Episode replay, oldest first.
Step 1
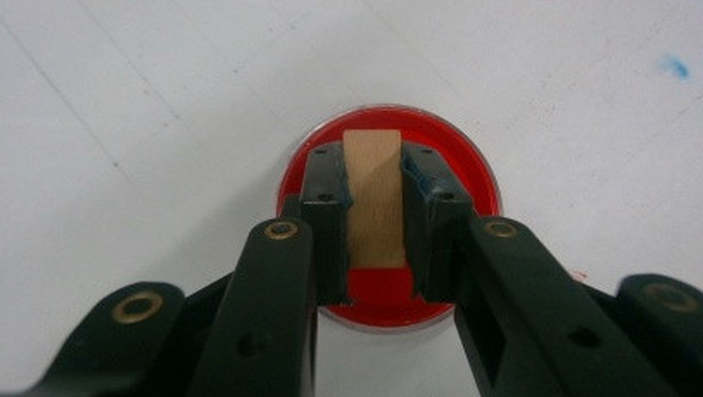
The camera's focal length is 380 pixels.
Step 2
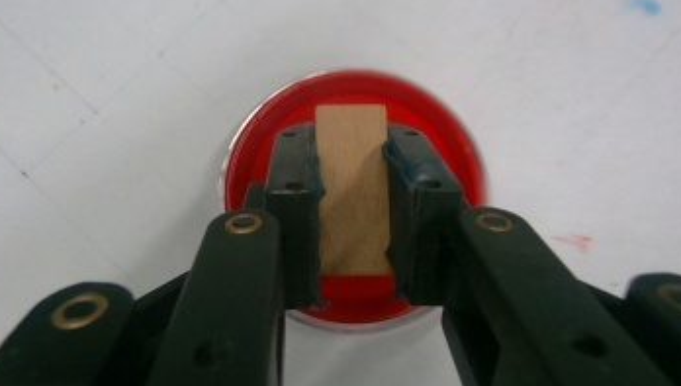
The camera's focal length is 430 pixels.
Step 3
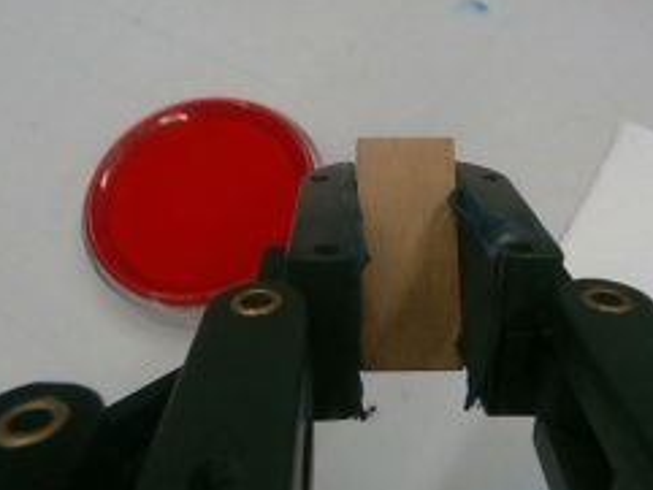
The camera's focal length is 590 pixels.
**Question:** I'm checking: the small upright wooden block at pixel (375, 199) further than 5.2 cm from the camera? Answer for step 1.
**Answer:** Yes.

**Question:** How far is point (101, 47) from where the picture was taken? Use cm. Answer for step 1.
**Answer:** 15.5

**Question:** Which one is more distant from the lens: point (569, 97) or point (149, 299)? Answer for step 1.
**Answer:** point (569, 97)

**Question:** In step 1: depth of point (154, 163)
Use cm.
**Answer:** 14.7

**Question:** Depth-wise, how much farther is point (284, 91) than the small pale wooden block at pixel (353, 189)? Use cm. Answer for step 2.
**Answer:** 2.9

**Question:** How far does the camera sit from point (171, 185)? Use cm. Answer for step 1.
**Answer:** 14.5

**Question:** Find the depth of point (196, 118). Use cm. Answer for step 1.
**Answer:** 15.0

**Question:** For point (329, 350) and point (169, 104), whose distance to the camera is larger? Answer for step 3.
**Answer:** point (169, 104)

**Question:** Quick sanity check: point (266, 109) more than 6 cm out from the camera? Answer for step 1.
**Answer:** Yes.

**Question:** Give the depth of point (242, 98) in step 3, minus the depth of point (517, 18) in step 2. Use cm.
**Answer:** 7.0

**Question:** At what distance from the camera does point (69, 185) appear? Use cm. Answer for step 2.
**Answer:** 13.4

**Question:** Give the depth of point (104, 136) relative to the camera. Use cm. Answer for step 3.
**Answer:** 22.6

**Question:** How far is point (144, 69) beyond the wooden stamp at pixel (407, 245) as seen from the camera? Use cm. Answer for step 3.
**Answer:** 14.0

